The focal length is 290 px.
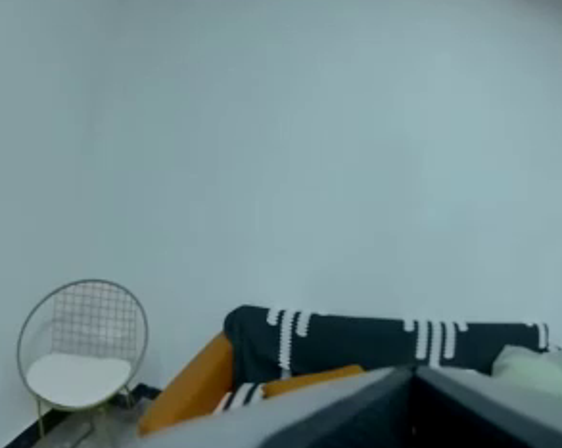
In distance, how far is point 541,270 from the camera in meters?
1.10

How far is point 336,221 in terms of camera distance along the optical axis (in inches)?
53.56

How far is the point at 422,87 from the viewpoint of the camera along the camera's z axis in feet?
3.98

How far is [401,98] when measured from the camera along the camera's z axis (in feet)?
4.08

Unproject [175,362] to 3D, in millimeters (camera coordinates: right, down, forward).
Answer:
(-630, 757, 1628)

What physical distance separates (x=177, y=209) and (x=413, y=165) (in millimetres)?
1186

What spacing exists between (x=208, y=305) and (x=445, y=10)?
1.99m

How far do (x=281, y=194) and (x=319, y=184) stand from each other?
7.38 inches

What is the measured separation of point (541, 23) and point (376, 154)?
1.32 metres

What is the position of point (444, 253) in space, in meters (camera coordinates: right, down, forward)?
(0.777, 0.150, 1.241)

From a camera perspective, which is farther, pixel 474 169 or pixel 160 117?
pixel 160 117

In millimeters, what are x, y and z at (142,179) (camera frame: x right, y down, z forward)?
(-725, -227, 1576)

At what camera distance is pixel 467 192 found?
1.19 m

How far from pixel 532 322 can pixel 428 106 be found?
1348 millimetres

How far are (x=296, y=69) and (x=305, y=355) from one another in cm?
137.2

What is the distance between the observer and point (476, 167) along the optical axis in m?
1.17

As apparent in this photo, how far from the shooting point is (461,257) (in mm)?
1219

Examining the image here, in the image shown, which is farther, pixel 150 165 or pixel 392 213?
pixel 150 165

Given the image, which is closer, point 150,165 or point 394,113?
point 394,113

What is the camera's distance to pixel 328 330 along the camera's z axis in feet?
4.42

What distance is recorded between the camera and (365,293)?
1.35 meters
